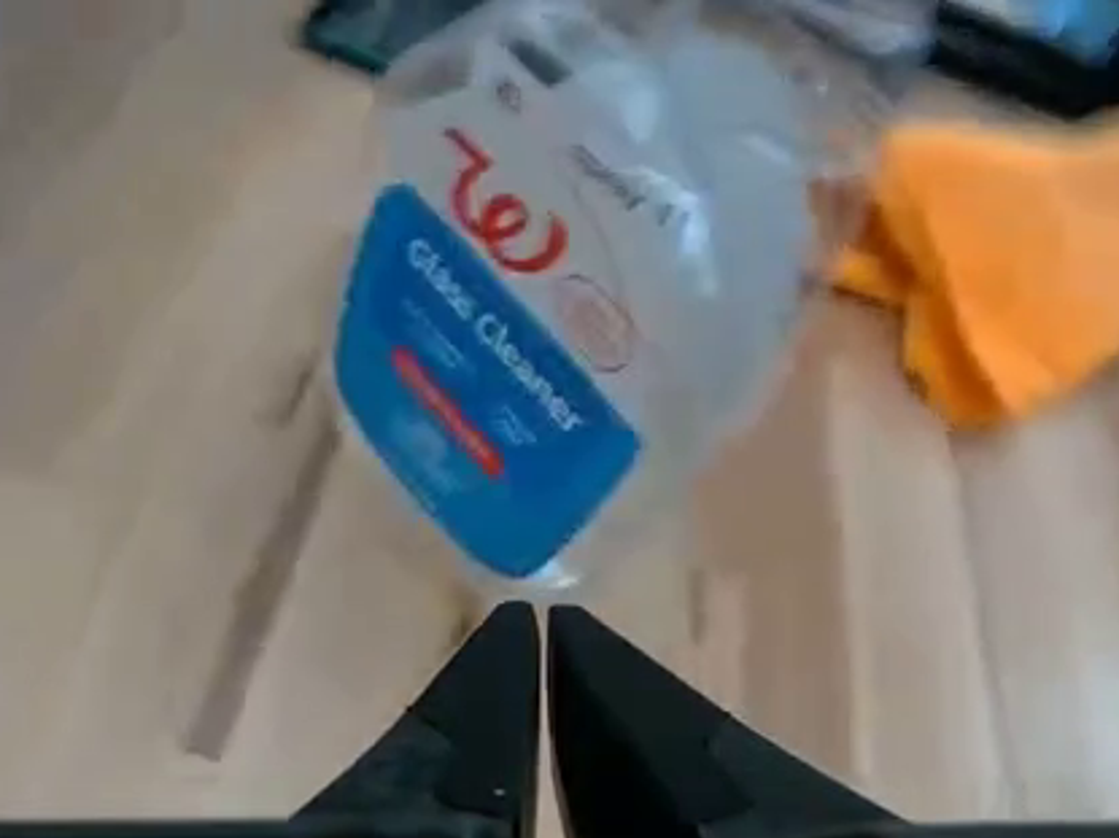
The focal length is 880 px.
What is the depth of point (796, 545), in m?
0.29
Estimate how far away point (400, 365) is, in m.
0.23
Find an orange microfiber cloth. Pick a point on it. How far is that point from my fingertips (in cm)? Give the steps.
Where the fingertips would meet: pixel (549, 645), depth ≈ 11.0 cm
Orange microfiber cloth: pixel (1028, 246), depth ≈ 34.6 cm
Forward = object depth - fingertip depth = 34.6 - 11.0 = 23.6 cm
Right of the fingertips ≈ 21.4 cm
Down from the fingertips ≈ -11.7 cm
Distance = √(forward² + right² + down²) = √(23.6² + 21.4² + (-11.7)²) = 33.9 cm
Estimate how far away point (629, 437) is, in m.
0.19
